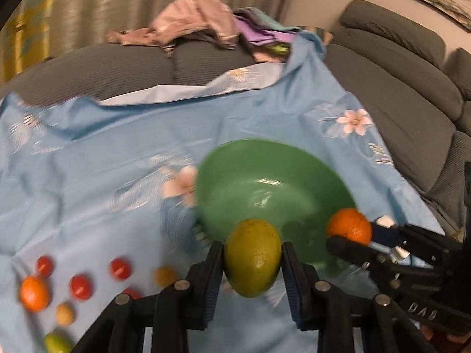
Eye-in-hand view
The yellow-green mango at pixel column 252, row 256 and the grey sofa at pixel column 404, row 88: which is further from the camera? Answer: The grey sofa
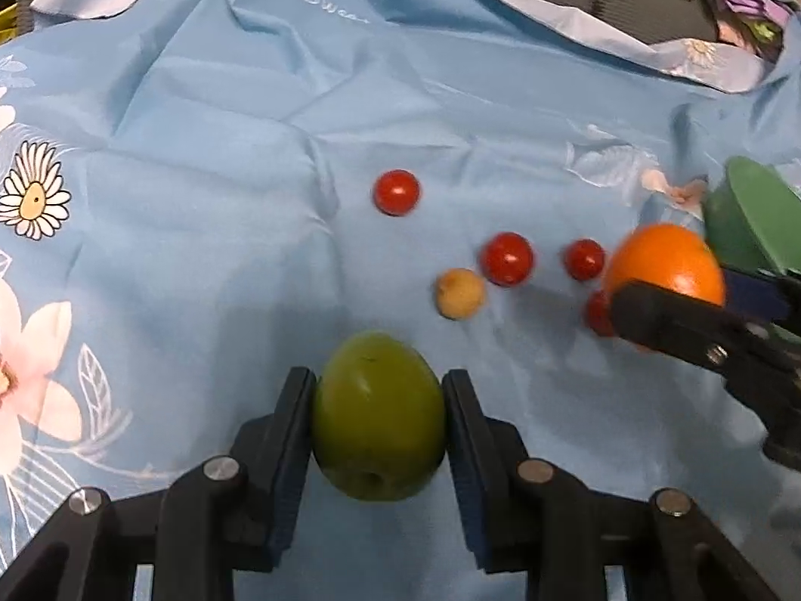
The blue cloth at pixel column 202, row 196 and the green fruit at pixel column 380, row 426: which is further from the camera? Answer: The blue cloth
